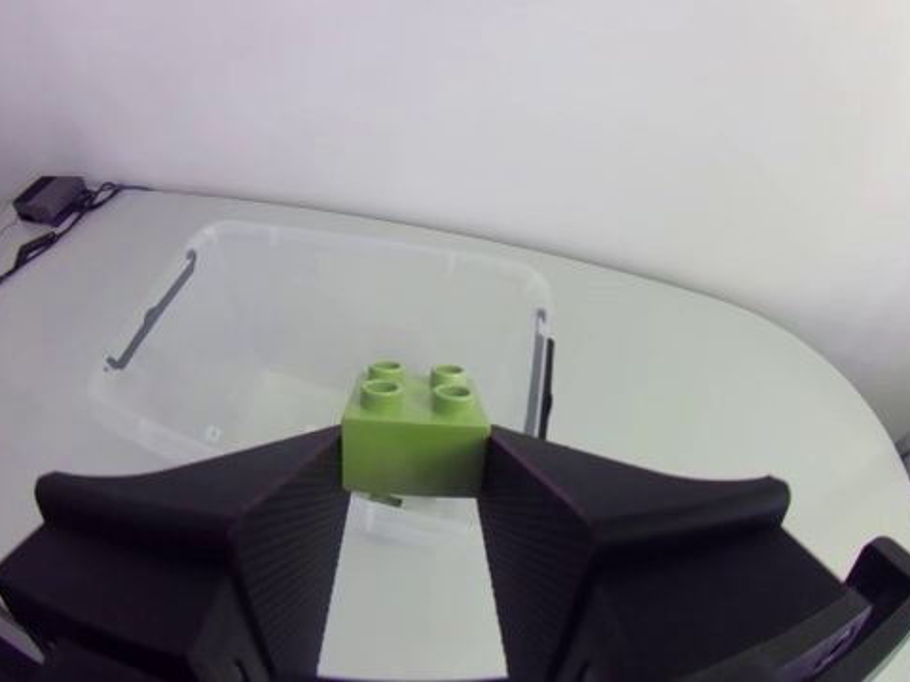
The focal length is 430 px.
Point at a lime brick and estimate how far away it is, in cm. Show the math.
Location: (419, 434)
Edges: (340, 430), (490, 430)
Apparent span = 490 - 340 = 150 px
Physical span ≈ 3.2 cm
Distance = focal length × physical span / apparent span = 430 × 3.2 / 150 = 9.2 cm
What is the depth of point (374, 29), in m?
0.41
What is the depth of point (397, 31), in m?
0.41
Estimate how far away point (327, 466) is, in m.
0.08
